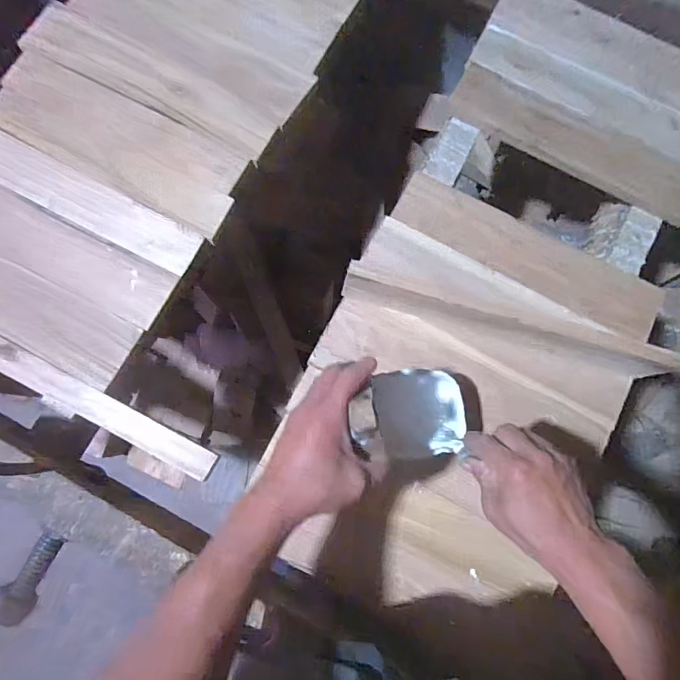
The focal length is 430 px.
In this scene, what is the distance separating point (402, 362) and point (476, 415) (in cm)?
12.1

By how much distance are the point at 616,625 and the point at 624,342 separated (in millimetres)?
352

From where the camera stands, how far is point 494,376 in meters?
0.592

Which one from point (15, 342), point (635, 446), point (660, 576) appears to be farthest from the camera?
point (635, 446)

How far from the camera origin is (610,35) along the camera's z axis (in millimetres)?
704

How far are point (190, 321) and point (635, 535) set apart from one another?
1.231m

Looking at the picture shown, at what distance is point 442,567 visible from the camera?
0.548m

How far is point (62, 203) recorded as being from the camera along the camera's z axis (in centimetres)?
61.7

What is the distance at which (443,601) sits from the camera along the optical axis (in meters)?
0.539

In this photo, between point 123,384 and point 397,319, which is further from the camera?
point 123,384

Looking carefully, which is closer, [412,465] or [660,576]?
[412,465]

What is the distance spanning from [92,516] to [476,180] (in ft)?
3.771

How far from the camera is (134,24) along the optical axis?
2.259ft

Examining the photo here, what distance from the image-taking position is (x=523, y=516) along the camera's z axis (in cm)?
38.0

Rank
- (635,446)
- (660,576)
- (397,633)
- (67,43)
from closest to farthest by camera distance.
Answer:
(397,633)
(67,43)
(660,576)
(635,446)

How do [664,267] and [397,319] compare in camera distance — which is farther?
[664,267]

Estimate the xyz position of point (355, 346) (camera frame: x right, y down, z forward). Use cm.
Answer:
(2.0, 1.0, 59.3)

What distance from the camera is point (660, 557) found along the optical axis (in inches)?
41.27

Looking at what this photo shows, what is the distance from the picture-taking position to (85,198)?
62.3 cm

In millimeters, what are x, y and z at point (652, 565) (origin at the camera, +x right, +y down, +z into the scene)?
(737, 533, 1057)

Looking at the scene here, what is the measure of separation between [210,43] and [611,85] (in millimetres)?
632

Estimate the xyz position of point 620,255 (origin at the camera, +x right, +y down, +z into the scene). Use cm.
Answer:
(42.7, -12.9, 68.3)

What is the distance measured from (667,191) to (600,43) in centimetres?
25.7
